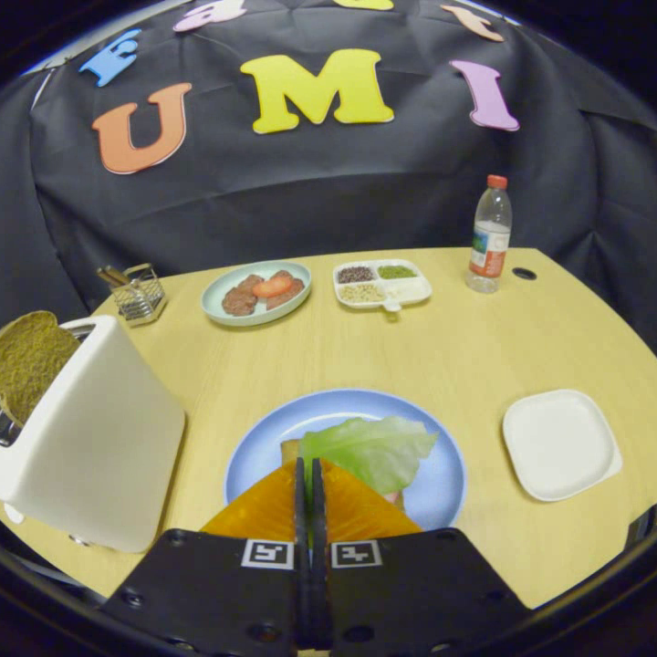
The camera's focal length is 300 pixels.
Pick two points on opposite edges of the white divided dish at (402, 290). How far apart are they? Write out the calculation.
True size ≈ 17.3 cm
Edges: (333, 285), (430, 285)
Size in the image = 430 - 333 = 97 px
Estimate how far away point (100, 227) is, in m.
0.649
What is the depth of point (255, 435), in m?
0.274
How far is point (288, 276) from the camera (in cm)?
55.4
